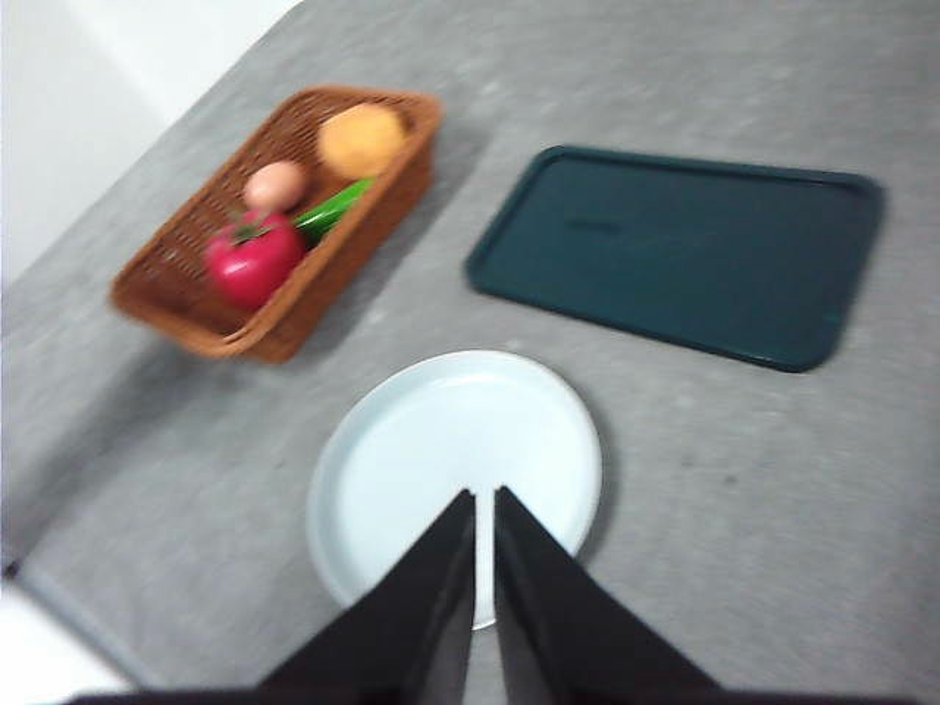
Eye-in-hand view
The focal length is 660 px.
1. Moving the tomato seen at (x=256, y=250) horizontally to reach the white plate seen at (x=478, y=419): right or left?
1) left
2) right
2
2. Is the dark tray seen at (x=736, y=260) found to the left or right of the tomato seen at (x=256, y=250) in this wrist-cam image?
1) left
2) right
2
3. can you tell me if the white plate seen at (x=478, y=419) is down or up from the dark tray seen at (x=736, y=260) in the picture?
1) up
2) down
2
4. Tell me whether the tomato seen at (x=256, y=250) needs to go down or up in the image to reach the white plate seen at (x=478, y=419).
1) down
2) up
1
